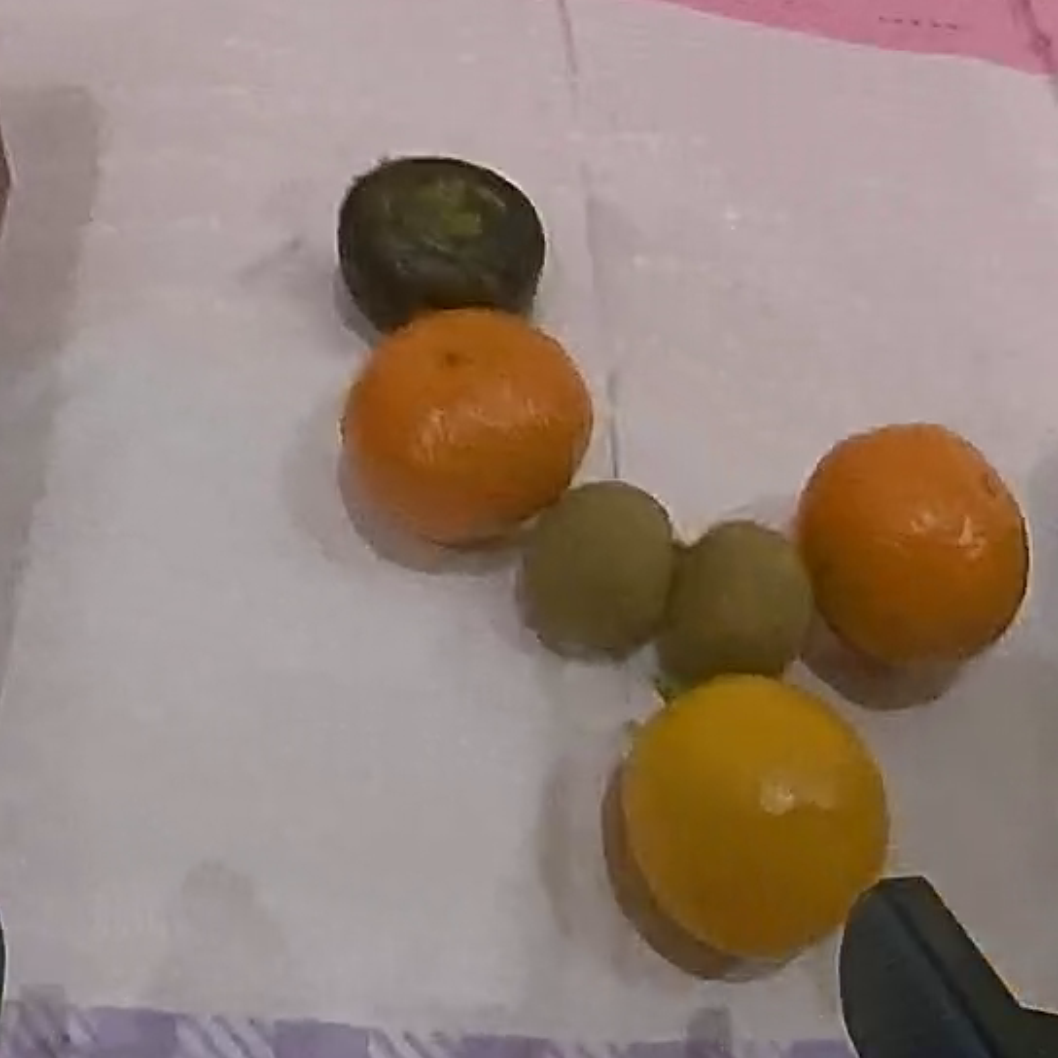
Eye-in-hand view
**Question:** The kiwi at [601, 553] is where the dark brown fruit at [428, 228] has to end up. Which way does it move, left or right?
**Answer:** right

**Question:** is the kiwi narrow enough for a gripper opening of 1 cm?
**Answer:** no

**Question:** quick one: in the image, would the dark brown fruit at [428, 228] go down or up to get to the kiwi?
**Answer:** down

